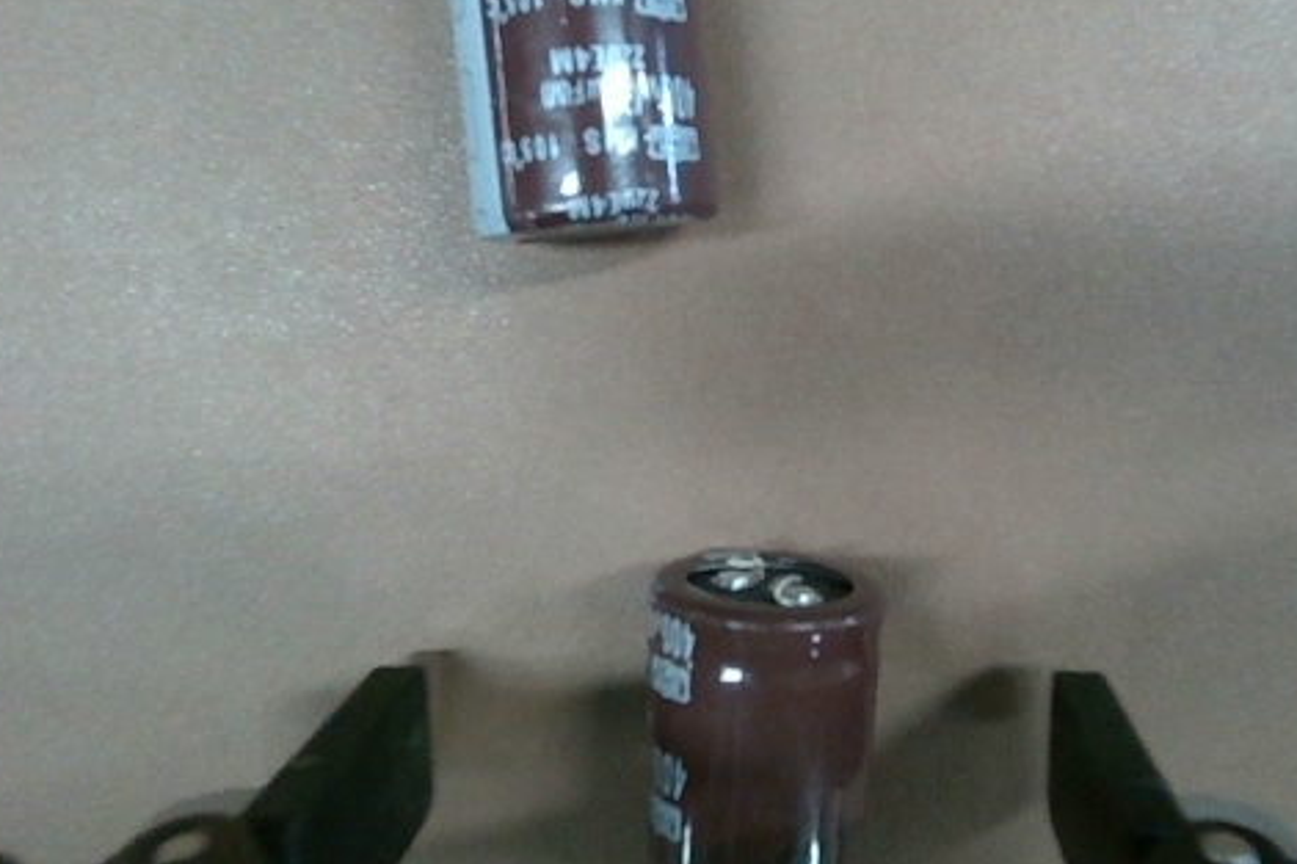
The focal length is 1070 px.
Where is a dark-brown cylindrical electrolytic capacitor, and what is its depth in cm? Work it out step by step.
Pixel: (763, 639)
Endpoints: (656, 763), (868, 767)
Size in the image = √((868 − 656)² + (767 − 763)²) = 212 px
Physical size ≈ 2.6 cm
Depth = focal length × physical size ÷ size in the image = 1070 × 2.6 ÷ 212 = 13.1 cm
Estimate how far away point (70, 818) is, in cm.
14.8
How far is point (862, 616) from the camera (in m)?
0.129
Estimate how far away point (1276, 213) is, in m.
0.152
